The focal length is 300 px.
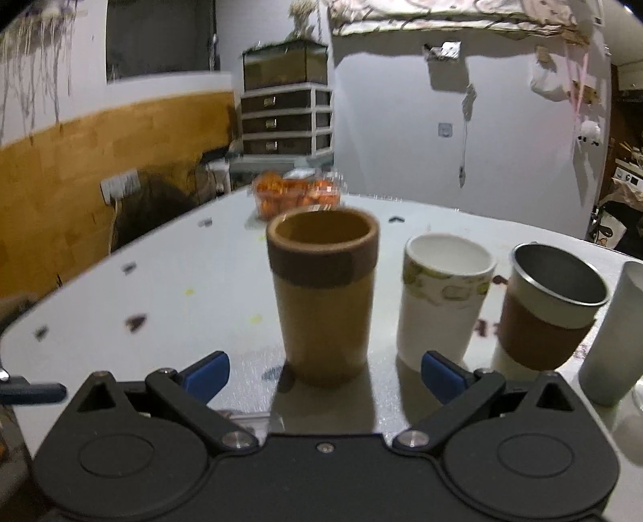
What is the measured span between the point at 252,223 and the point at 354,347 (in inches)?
14.80

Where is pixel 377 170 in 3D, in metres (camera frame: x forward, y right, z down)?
(1.208, 0.231, -0.380)

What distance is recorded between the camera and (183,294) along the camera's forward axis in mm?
341

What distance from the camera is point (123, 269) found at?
406 mm

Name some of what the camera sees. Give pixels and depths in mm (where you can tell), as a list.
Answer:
- brown sleeve (540, 336): 156 mm
- grey cup (615, 338)
- upright brown cup (325, 298): 176 mm
- white patterned paper cup (442, 298): 175 mm

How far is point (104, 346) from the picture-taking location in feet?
0.840

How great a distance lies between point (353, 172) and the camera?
4.142 feet

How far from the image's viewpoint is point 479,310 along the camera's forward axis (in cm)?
18.6

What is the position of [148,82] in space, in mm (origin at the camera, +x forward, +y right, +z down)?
(917, -705, -740)

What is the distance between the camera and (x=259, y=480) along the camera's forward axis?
43 mm

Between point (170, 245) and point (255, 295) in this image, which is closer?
point (255, 295)

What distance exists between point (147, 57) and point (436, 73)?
1.191m

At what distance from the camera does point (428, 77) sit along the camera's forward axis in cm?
92.8

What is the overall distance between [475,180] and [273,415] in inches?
44.46

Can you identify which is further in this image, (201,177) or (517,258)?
(201,177)

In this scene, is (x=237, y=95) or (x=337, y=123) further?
(x=237, y=95)

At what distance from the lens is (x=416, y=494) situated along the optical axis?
0.038m

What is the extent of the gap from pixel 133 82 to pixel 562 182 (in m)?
1.695
